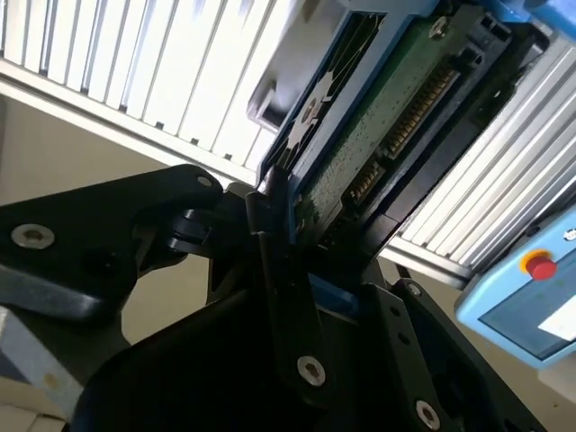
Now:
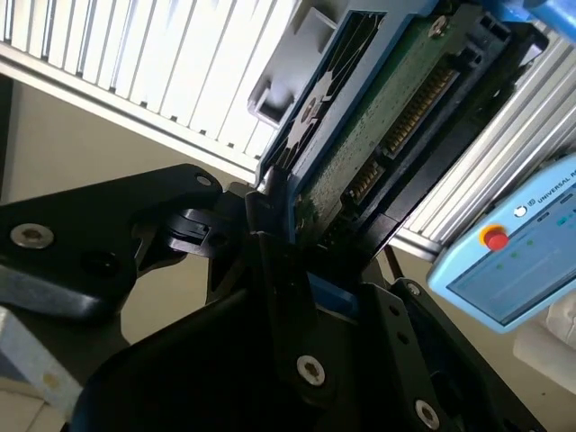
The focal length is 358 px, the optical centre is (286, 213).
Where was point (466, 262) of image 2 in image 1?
[503, 291]
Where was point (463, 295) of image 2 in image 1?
[496, 327]
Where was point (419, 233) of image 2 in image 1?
[447, 257]
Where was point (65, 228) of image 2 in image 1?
on the gripper
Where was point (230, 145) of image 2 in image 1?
[228, 156]
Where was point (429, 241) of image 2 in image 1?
[458, 266]
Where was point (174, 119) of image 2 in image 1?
[159, 126]
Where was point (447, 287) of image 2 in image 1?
[479, 319]
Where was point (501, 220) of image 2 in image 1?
[547, 245]
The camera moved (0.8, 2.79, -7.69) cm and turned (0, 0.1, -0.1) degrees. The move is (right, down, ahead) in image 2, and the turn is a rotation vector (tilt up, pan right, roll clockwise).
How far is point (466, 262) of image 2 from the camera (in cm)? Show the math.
Match in image 1: (503, 291)
Lens distortion: small
With the camera's turn undone = (503, 291) rotated by (0, -0.1, 0.1) degrees = (502, 291)
Shift in x = 502 - 466 = 36 px
Pixels from centre = 502 - 286 = 216 px
Depth = (focal length * move right - pixels from centre * move ahead) / shift = (358 * 0.8 - 216 * (-7.69)) / 36 = (286.4 - (-1661.04)) / 36 = 1947.44 / 36 = 54.1 cm
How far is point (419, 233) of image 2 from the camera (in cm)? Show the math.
Match in image 1: (447, 257)
Lens distortion: small
With the camera's turn undone = (447, 257) rotated by (0, -0.1, 0.1) degrees = (446, 257)
Shift in x = 446 - 419 = 27 px
Pixels from centre = 446 - 286 = 160 px
Depth = (focal length * move right - pixels from centre * move ahead) / shift = (358 * 0.8 - 160 * (-7.69)) / 27 = (286.4 - (-1230.4)) / 27 = 1516.8 / 27 = 56.2 cm
